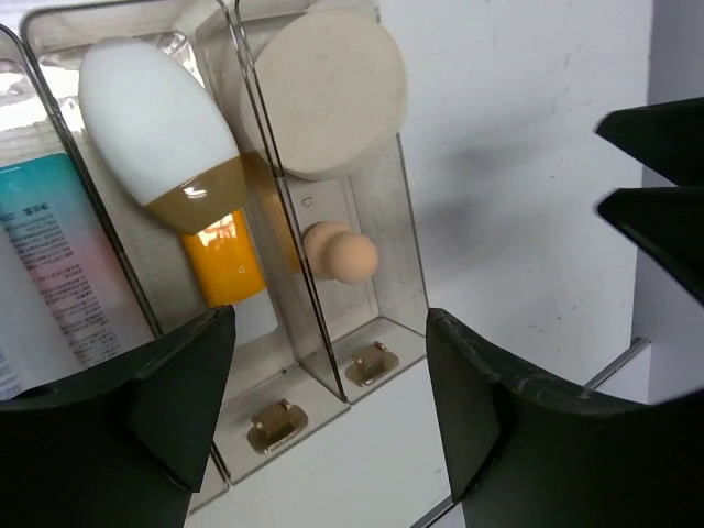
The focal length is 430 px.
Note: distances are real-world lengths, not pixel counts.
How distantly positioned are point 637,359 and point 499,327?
355 millimetres

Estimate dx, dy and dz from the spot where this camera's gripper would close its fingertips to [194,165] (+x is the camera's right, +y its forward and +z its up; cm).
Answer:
(-6.7, 5.8, 6.6)

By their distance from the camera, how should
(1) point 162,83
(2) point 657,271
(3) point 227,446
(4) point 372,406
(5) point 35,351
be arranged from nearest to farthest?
(5) point 35,351, (1) point 162,83, (3) point 227,446, (4) point 372,406, (2) point 657,271

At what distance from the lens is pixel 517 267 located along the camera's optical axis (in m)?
0.436

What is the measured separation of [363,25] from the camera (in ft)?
0.703

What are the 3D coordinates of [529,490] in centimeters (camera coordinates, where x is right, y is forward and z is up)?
(2.9, 6.7, -3.5)

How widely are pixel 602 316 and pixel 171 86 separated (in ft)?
1.874

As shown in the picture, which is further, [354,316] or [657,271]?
[657,271]

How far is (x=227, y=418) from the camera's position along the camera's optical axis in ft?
0.901

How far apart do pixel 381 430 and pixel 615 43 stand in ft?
1.503

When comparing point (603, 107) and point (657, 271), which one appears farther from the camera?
point (657, 271)

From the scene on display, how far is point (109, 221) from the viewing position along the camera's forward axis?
180 mm

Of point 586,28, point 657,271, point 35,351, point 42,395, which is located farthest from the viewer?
point 657,271

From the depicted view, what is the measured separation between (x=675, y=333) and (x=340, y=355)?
0.579 meters

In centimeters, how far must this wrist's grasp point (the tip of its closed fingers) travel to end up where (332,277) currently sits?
12.7

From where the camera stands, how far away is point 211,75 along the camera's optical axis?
239 millimetres

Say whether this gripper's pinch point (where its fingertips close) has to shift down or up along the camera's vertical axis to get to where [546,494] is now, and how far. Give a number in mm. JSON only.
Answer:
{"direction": "down", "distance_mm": 17}

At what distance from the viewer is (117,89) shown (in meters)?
0.193

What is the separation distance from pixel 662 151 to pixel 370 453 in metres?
0.307

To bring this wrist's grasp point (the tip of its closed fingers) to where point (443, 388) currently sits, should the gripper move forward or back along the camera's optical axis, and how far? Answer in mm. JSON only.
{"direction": "back", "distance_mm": 30}

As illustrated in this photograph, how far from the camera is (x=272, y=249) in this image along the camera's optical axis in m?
0.282

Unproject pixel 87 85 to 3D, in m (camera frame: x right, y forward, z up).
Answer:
(-0.115, 0.192, 0.082)

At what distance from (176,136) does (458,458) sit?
0.180 metres

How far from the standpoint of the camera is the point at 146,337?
209 mm

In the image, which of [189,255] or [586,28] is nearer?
[189,255]

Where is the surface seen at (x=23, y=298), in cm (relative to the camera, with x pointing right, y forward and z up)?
(-11.9, 15.9, -1.1)

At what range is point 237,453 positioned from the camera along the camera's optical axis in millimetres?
245
